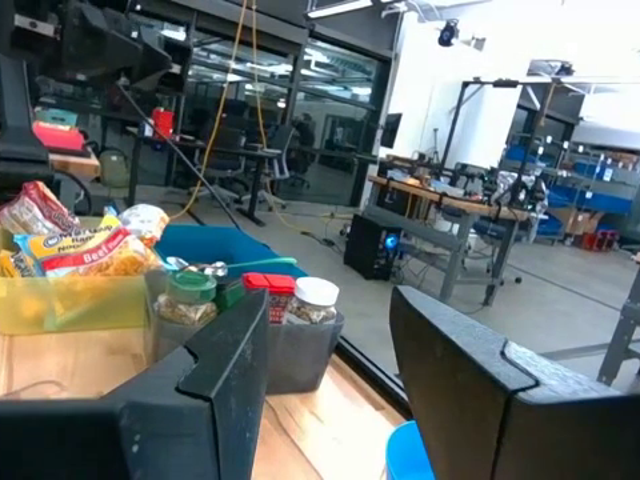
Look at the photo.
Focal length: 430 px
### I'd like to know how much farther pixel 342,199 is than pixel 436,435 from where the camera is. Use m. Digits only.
5.65

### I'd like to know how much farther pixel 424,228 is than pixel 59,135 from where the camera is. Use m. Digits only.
1.75

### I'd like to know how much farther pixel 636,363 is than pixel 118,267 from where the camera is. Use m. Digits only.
2.48

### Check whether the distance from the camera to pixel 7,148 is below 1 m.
yes

